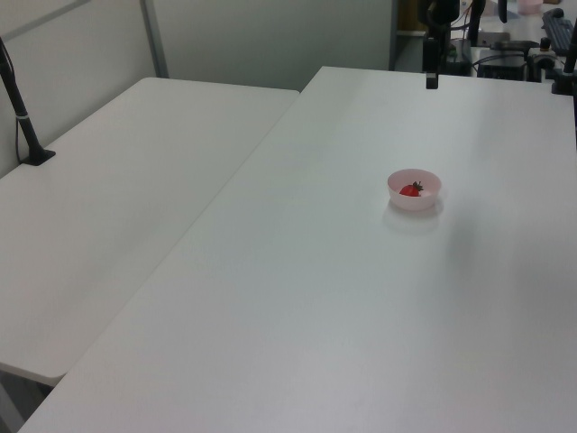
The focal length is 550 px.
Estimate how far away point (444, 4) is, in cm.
94.2
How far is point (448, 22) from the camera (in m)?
0.961
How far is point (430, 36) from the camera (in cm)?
96.8
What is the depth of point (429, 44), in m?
0.959
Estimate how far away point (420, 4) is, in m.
0.965
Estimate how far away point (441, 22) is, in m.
0.959
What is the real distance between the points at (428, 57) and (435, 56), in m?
0.011
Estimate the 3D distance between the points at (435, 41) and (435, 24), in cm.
3.5
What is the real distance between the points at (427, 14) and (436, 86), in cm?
13.0
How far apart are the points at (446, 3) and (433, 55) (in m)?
0.087
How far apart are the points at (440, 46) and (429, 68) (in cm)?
5.2
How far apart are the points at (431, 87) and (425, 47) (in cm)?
8.4
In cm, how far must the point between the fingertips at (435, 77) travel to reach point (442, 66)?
4.4
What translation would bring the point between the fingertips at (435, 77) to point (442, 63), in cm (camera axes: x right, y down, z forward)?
1.9, -3.3, 2.4
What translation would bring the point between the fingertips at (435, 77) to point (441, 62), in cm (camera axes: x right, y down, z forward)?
1.7, -3.4, 2.3
